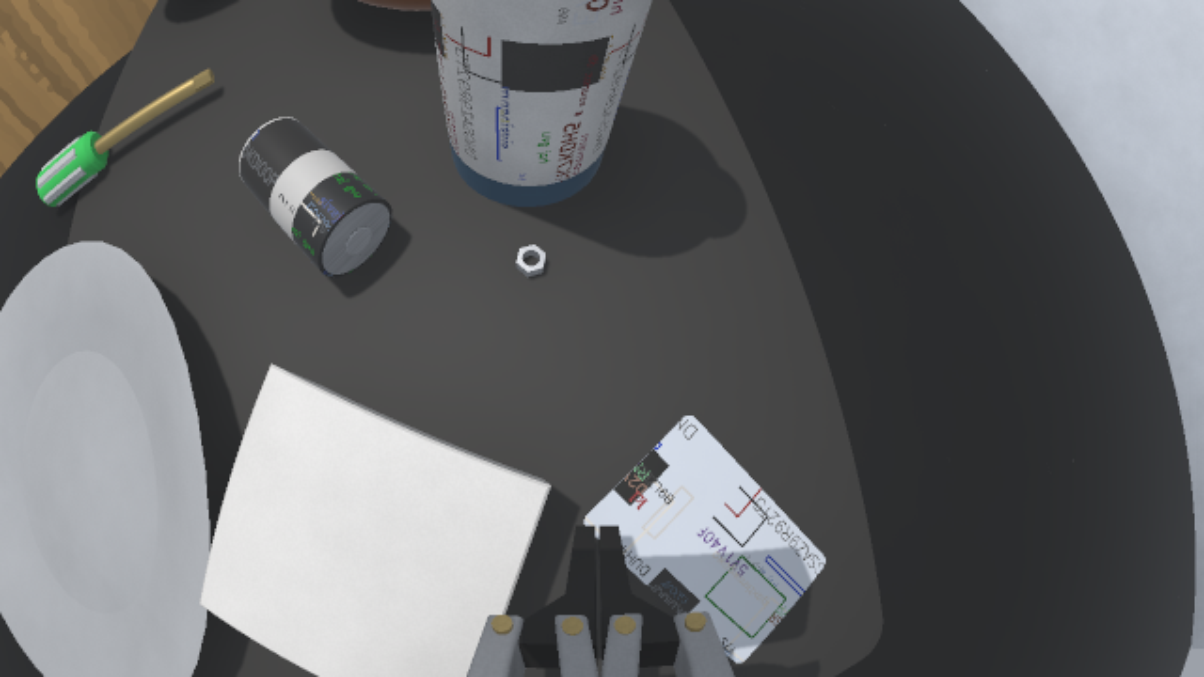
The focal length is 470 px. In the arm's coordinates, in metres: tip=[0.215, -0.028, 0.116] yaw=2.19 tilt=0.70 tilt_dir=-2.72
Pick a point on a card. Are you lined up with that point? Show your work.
Card: at (710, 538)
Where the gripper would land if it went straight down: (582, 526)
Error right in the picture ≈ 0.045 m
Error up in the picture ≈ -0.008 m
Picture right, in the arm's axes = (cos(yaw), sin(yaw)) = (cos(2.19), sin(2.19)) = (-0.580, 0.814)
Picture up, in the arm's axes = (-sin(yaw), cos(yaw)) = (-0.814, -0.580)
Move = error right · picture right + error up · picture up = 0.045 · (-0.580, 0.814) + (-0.008) · (-0.814, -0.580) = (-0.020, 0.041) m
Target = tip + move = (0.215, -0.028) + (-0.020, 0.041) = (0.195, 0.013) m
Distance to move = √((-0.020)² + 0.041²) = 0.046 m
Lined up (within 0.02 m)? 0.046 ≥ 0.02, so no
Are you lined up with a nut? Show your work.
Nut: at (531, 252)
Where the gripper would land if it went straight down: (582, 526)
Error right in the picture ≈ -0.018 m
Error up in the picture ≈ 0.095 m
Picture right, in the arm's axes = (cos(yaw), sin(yaw)) = (cos(2.19), sin(2.19)) = (-0.580, 0.814)
Picture up, in the arm's axes = (-sin(yaw), cos(yaw)) = (-0.814, -0.580)
Move = error right · picture right + error up · picture up = -0.018 · (-0.580, 0.814) + 0.095 · (-0.814, -0.580) = (-0.067, -0.070) m
Target = tip + move = (0.215, -0.028) + (-0.067, -0.070) = (0.148, -0.098) m
Distance to move = √((-0.067)² + (-0.070)²) = 0.097 m
Lined up (within 0.02 m)? 0.097 ≥ 0.02, so no
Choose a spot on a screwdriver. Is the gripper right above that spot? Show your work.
Screwdriver: at (106, 143)
Where the gripper would land if it went straight down: (582, 526)
Error right in the picture ≈ -0.255 m
Error up in the picture ≈ 0.158 m
Picture right, in the arm's axes = (cos(yaw), sin(yaw)) = (cos(2.19), sin(2.19)) = (-0.580, 0.814)
Picture up, in the arm's axes = (-sin(yaw), cos(yaw)) = (-0.814, -0.580)
Move = error right · picture right + error up · picture up = -0.255 · (-0.580, 0.814) + 0.158 · (-0.814, -0.580) = (0.019, -0.299) m
Target = tip + move = (0.215, -0.028) + (0.019, -0.299) = (0.234, -0.327) m
Distance to move = √(0.019² + (-0.299)²) = 0.300 m
Lined up (within 0.02 m)? 0.300 ≥ 0.02, so no
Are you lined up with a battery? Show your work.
Battery: at (315, 196)
Where the gripper would land if it went straight down: (582, 526)
Error right in the picture ≈ -0.091 m
Error up in the picture ≈ 0.100 m
Picture right, in the arm's axes = (cos(yaw), sin(yaw)) = (cos(2.19), sin(2.19)) = (-0.580, 0.814)
Picture up, in the arm's axes = (-sin(yaw), cos(yaw)) = (-0.814, -0.580)
Move = error right · picture right + error up · picture up = -0.091 · (-0.580, 0.814) + 0.100 · (-0.814, -0.580) = (-0.029, -0.132) m
Target = tip + move = (0.215, -0.028) + (-0.029, -0.132) = (0.186, -0.160) m
Distance to move = √((-0.029)² + (-0.132)²) = 0.135 m
Lined up (within 0.02 m)? 0.135 ≥ 0.02, so no
